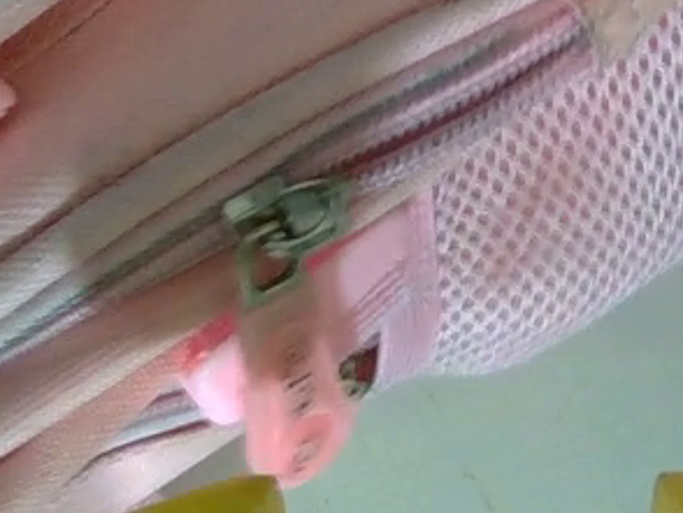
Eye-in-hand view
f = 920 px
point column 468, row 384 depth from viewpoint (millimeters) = 250
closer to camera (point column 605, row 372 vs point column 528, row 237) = point column 528, row 237
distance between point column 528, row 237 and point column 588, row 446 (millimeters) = 139
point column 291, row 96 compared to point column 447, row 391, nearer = point column 291, row 96
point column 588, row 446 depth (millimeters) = 263
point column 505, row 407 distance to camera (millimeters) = 254
